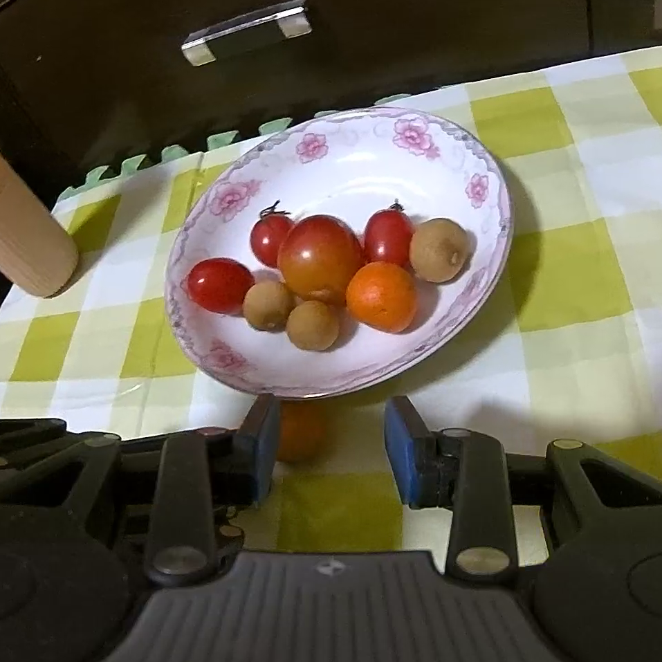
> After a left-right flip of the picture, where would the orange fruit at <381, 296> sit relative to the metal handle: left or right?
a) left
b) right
a) left
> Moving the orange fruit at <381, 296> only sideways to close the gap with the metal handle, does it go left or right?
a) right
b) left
b) left
